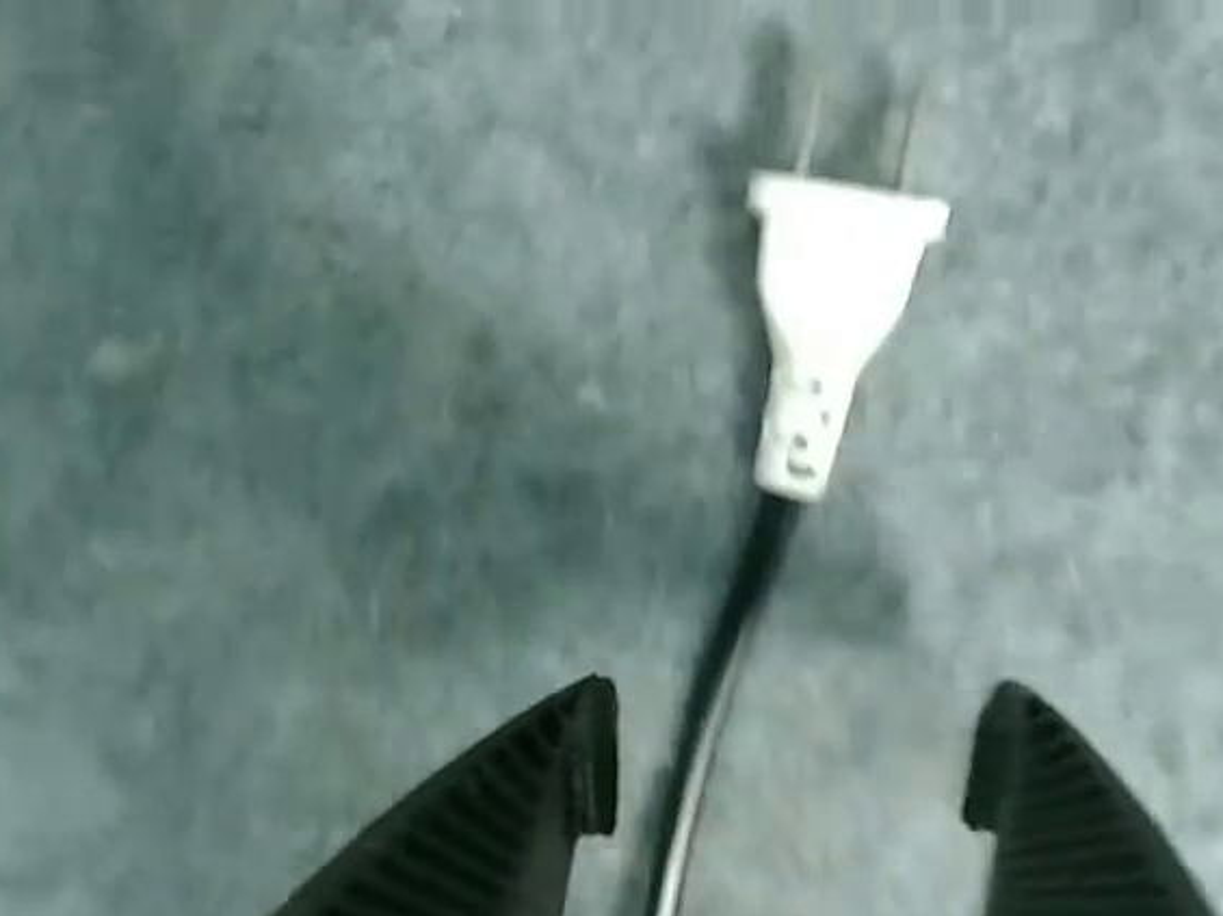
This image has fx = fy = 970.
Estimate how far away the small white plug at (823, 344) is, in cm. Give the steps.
True size ≈ 4.2 cm
Opposite edges: (796, 498), (852, 185)
Size in the image = √((852 − 796)² + (498 − 185)²) = 318 px
Distance from the camera = focal length × true size ÷ size in the image = 970 × 4.2 ÷ 318 = 12.8 cm
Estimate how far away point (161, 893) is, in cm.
15.6
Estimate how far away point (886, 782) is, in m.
0.141
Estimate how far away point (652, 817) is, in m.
0.145
